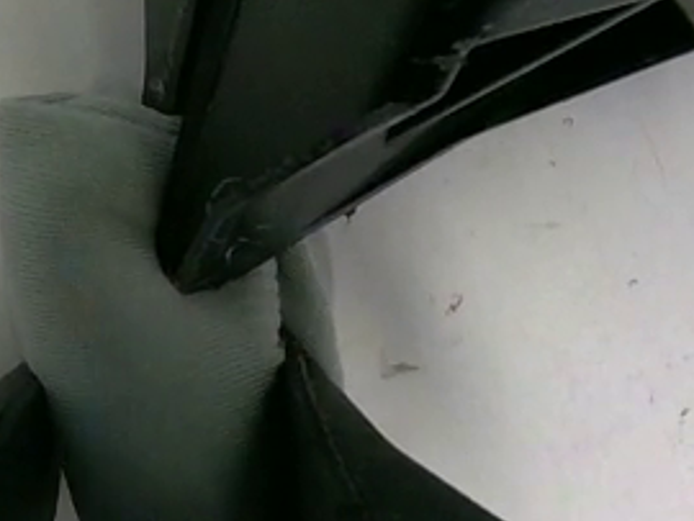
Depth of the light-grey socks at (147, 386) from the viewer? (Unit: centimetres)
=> Roughly 13.2 centimetres.
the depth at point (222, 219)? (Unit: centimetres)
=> Looks like 11.5 centimetres.
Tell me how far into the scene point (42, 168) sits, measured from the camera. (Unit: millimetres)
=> Approximately 129 millimetres.
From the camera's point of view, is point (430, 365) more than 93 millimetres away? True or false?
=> true
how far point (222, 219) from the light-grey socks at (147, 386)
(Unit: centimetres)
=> Roughly 3.0 centimetres in a straight line.
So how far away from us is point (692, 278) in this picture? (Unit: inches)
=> The depth is 7.8 inches.
